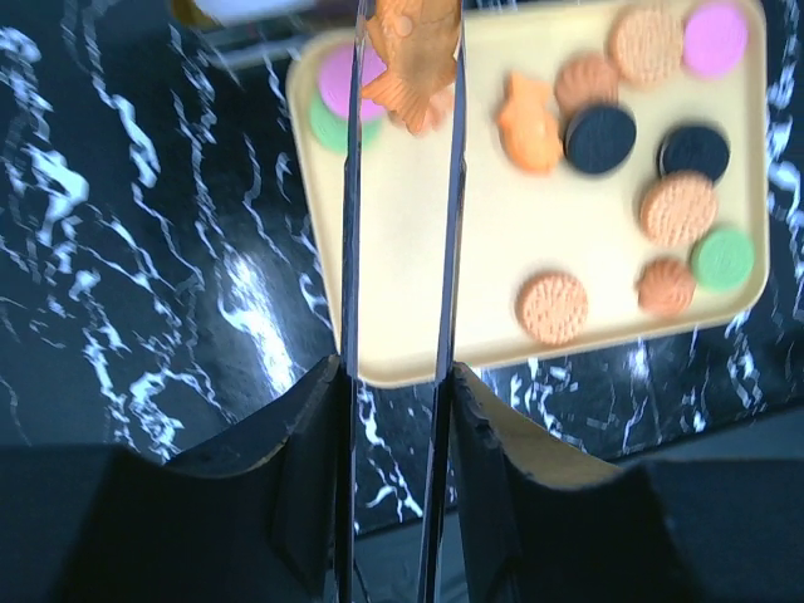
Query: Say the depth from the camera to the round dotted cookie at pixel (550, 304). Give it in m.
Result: 0.329 m
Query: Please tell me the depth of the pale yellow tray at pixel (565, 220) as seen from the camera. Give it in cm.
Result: 33.1 cm
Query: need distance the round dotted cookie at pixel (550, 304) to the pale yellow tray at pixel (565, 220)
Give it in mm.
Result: 58 mm
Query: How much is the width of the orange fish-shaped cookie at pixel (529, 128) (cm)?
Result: 3.5 cm
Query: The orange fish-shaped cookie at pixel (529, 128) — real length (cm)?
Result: 6.2 cm
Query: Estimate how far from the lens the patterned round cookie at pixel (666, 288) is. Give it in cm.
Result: 33.4 cm
